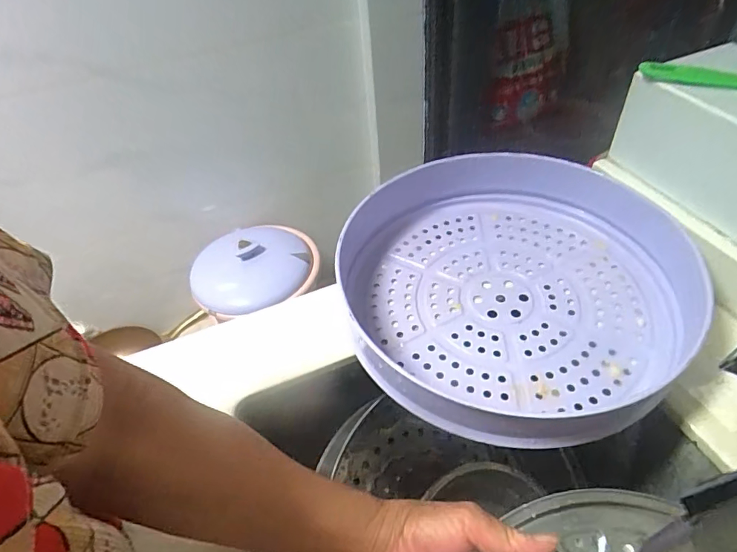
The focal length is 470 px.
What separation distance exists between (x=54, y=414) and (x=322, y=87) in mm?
698

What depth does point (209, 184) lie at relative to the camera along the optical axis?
1170mm

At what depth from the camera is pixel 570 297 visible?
1.546 ft

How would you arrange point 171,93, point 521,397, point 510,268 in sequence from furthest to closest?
1. point 171,93
2. point 510,268
3. point 521,397

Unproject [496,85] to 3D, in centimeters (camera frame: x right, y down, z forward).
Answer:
(31.1, -46.2, 113.6)

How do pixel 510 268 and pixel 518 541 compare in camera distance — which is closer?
pixel 518 541

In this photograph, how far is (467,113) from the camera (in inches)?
49.60

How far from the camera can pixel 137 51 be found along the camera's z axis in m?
0.839

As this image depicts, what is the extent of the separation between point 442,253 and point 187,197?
0.891m

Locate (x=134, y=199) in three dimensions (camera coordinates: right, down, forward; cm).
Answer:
(-60.2, -19.8, 120.8)

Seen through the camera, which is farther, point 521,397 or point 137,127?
point 137,127

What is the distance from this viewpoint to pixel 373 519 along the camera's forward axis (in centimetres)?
30.0

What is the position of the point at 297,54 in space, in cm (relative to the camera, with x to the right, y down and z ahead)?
(-10.5, -32.9, 69.5)

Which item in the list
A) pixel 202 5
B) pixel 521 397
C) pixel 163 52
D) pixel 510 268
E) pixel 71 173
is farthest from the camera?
pixel 71 173

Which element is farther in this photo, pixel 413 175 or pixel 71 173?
pixel 71 173

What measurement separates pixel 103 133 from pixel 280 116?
442mm

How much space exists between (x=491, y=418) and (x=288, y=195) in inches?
35.96

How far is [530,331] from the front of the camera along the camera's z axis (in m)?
0.442

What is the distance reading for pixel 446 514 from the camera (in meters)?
0.301

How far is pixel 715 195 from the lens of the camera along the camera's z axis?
1.855ft

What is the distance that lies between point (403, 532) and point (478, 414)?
0.332 feet

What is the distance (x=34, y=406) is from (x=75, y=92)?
1012 mm

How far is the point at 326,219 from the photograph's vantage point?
1.194 meters
